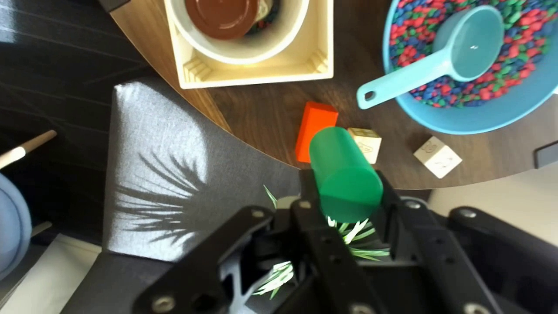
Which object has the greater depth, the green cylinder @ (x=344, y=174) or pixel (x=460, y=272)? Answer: The green cylinder @ (x=344, y=174).
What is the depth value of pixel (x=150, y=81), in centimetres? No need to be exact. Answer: 105 cm.
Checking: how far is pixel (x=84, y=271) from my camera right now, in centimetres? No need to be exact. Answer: 157 cm.
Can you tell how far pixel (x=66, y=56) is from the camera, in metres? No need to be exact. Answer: 1.30 m.
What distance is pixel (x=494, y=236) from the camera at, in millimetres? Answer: 107 mm.
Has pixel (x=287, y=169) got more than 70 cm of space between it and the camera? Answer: Yes.
